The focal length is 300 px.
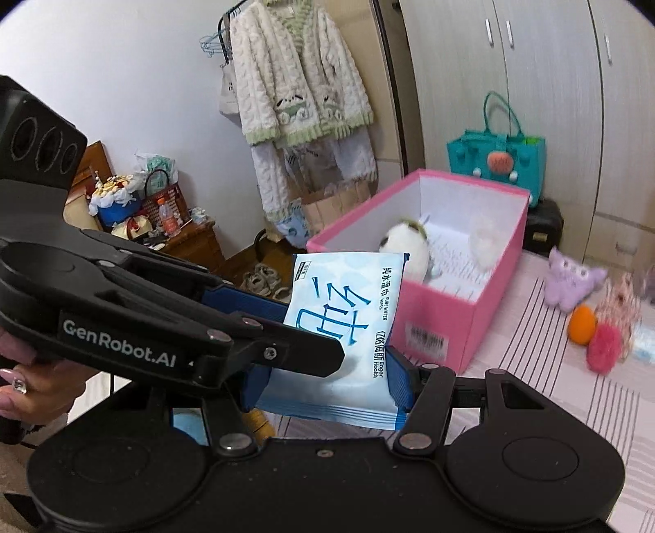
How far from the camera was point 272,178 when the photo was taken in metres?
1.14

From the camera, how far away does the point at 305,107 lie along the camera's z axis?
100.7 centimetres

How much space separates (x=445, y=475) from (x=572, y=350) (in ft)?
1.20

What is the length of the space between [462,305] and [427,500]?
0.22m

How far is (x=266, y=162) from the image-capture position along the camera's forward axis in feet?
3.61

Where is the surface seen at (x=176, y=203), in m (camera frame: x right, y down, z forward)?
(-0.662, -0.364, 1.219)

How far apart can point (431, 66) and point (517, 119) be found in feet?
1.17

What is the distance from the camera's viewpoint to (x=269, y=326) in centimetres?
11.0

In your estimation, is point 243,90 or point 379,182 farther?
point 379,182

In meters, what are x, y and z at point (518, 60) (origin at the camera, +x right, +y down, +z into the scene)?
(0.627, -0.725, 0.632)

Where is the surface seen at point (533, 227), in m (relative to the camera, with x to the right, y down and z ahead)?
(0.641, -0.176, 0.768)

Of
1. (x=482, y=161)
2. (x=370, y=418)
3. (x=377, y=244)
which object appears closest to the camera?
(x=370, y=418)

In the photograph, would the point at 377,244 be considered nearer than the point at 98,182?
Yes

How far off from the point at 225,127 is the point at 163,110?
1.221 ft

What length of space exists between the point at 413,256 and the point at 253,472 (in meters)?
0.38

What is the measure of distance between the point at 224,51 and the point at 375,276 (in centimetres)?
150.9

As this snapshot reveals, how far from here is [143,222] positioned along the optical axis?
116.8 centimetres

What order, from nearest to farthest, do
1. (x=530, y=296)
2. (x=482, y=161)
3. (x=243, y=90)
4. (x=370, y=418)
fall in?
(x=370, y=418), (x=530, y=296), (x=482, y=161), (x=243, y=90)

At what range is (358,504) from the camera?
4.0 cm

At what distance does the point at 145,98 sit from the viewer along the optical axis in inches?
42.65

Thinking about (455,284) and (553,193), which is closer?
(455,284)

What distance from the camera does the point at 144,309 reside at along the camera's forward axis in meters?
0.07

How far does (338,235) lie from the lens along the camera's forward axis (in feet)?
1.27
